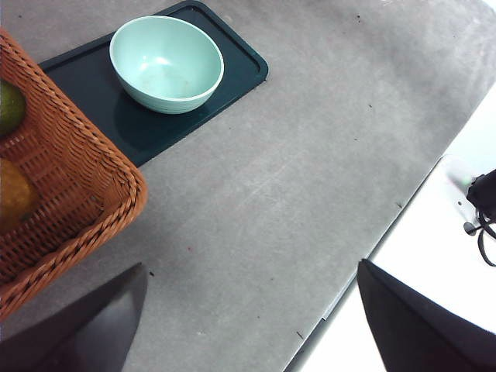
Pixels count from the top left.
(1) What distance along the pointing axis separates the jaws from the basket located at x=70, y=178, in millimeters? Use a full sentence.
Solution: The forward distance from the fingertips along the tool axis to the basket located at x=70, y=178 is 225 mm.
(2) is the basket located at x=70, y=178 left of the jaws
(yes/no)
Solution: Yes
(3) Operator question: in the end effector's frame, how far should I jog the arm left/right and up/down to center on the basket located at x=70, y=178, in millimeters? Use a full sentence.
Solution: The sideways and vertical offset from the gripper's axis to the basket located at x=70, y=178 is 182 mm left and 44 mm down.
